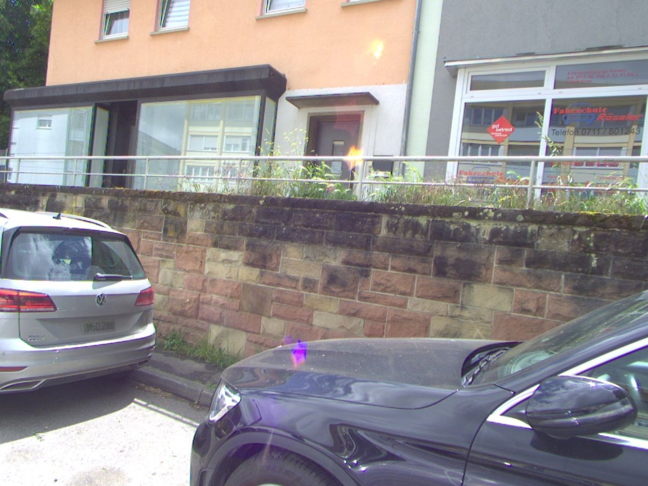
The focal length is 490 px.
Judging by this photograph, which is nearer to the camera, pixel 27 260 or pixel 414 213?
pixel 27 260

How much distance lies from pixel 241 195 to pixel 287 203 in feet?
2.99

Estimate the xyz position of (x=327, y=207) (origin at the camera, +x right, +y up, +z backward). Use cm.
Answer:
(3, 33, -489)

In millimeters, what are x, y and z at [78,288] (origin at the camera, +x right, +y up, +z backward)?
(-1947, -351, -3796)

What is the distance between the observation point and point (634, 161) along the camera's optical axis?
381cm

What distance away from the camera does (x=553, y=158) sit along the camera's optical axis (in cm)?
416

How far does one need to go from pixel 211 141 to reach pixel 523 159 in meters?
7.52

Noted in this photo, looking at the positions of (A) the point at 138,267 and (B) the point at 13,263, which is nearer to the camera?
(B) the point at 13,263

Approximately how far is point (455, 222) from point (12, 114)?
15897mm

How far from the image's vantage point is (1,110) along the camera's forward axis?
1610 cm

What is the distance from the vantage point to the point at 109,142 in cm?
1225

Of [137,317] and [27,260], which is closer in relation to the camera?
[27,260]

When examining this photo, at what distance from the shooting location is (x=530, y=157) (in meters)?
4.20

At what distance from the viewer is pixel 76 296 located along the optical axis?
375 cm

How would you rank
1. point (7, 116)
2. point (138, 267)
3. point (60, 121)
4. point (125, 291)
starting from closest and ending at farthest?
1. point (125, 291)
2. point (138, 267)
3. point (60, 121)
4. point (7, 116)

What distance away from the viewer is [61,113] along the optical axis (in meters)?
12.5

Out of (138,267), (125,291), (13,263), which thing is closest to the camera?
(13,263)

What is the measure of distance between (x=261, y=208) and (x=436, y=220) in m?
1.94

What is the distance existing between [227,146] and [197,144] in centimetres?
72

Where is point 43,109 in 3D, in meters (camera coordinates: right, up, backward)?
(-7.33, 3.35, -12.69)

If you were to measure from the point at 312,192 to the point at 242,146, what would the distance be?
5.25 metres

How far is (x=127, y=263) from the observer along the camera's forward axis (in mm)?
4380

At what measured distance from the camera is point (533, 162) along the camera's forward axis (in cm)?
417
